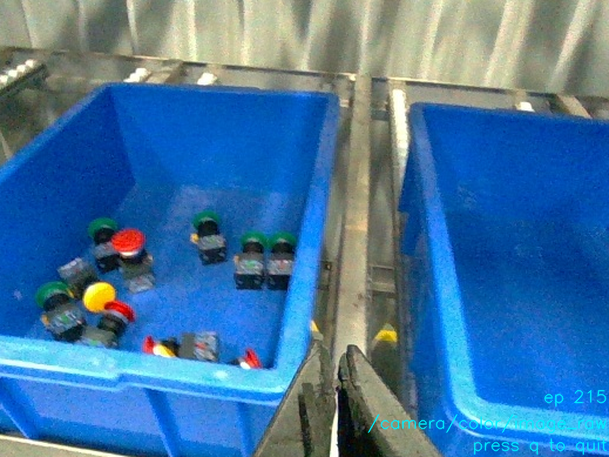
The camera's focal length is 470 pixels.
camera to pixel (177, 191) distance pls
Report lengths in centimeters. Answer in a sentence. The range from the camera to pixel (177, 191) is 78.5 centimetres.
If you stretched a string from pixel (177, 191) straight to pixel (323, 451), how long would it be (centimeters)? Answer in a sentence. Taking depth into account, pixel (177, 191) and pixel (323, 451) are 75.4 centimetres apart.
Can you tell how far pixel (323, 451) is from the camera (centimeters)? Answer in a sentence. Pixel (323, 451) lies at roughly 6.9 centimetres from the camera.
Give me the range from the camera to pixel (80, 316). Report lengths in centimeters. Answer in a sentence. Relative to the camera, pixel (80, 316) sits at a depth of 51.7 centimetres.
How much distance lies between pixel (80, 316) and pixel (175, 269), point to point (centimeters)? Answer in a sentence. The real-world distance between pixel (80, 316) and pixel (175, 269) is approximately 14.1 centimetres.
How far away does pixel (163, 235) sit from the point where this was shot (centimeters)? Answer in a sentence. The camera's distance to pixel (163, 235) comes out to 68.6 centimetres.
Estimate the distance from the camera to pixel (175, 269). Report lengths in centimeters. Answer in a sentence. The range from the camera to pixel (175, 269) is 62.3 centimetres.
